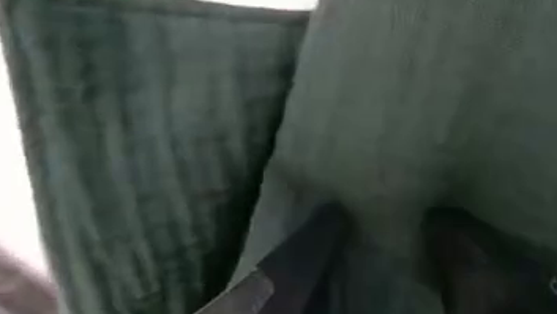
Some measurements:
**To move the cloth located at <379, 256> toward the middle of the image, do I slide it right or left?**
left

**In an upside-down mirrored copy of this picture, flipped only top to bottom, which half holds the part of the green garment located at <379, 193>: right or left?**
right

